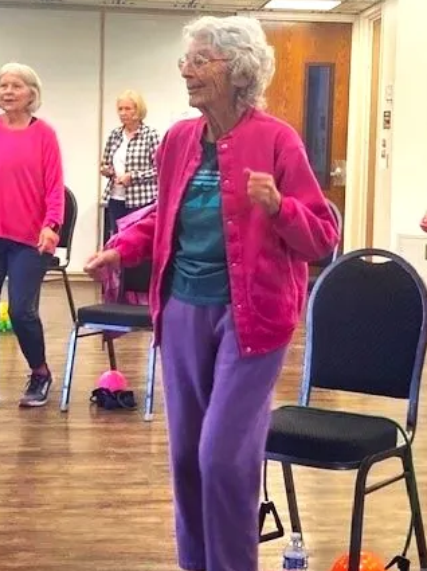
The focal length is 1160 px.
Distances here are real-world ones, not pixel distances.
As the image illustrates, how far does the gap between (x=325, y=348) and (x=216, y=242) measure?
2.52 feet

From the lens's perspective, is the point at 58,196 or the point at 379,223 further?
the point at 379,223

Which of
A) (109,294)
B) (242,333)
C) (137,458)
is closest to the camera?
(242,333)

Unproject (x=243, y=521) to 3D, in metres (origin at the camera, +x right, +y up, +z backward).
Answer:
(0.07, -0.56, -2.74)

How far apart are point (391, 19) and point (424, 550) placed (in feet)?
20.0

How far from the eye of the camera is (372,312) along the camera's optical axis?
327cm

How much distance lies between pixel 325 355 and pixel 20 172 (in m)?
2.10

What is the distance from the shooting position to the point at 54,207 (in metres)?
5.00

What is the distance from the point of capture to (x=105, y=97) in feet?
34.0

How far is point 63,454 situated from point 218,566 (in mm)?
1886

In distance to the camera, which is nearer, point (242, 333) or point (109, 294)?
point (242, 333)

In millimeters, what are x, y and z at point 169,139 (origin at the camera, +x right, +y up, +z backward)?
(-108, 361, -2847)

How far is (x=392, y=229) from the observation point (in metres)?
8.56

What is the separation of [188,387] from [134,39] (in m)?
7.94

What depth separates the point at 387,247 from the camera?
28.5 ft

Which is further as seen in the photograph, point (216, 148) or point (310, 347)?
point (310, 347)

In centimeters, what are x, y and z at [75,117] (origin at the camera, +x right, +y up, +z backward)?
(-123, 150, -1037)

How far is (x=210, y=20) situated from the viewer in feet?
8.87

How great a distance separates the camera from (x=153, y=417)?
5.20 meters

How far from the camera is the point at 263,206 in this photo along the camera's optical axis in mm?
2494

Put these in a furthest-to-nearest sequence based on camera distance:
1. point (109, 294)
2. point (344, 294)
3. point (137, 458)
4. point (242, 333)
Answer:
1. point (109, 294)
2. point (137, 458)
3. point (344, 294)
4. point (242, 333)

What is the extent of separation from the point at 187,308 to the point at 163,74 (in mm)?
7828

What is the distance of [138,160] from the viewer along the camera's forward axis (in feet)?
24.8
